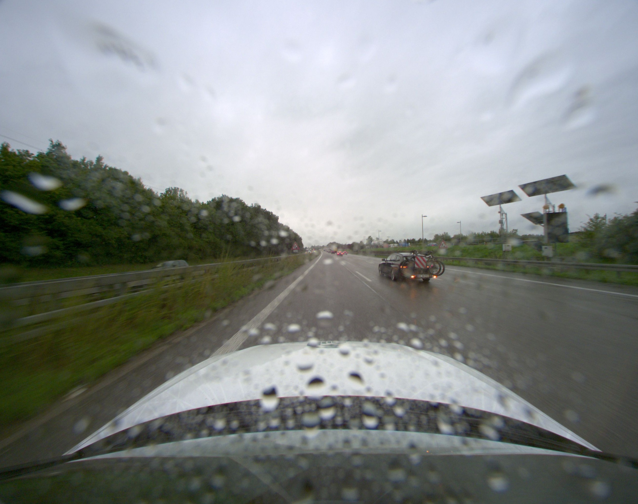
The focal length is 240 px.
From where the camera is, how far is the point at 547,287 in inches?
371

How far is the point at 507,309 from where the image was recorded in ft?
19.4

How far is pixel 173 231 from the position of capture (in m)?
45.5

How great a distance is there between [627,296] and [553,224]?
1102cm

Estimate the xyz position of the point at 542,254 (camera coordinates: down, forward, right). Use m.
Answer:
(0.24, 16.90, 15.51)

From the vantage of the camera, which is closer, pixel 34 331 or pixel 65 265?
pixel 34 331

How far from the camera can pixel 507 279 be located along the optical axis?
12.0 metres

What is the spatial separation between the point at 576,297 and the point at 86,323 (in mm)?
11849

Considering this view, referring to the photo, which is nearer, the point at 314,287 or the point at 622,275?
the point at 314,287

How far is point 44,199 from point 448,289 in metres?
35.4

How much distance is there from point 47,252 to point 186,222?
29.4 m

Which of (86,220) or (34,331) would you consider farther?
(86,220)

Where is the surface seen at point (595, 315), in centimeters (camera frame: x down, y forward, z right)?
(144, 540, 616)

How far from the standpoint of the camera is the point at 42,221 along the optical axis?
22.4 meters

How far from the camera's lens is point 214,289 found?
717 centimetres

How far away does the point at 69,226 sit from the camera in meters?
24.7

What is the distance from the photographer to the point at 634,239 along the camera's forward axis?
1454 centimetres

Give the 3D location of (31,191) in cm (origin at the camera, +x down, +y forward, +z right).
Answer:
(-568, 2316, -2838)

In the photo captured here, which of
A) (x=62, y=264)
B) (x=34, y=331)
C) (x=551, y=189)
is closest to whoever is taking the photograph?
(x=34, y=331)

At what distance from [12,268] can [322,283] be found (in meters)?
28.7

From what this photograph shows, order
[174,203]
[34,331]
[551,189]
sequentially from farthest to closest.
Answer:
[174,203], [551,189], [34,331]

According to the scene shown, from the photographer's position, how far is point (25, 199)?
21663 mm

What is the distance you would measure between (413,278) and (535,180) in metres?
14.6
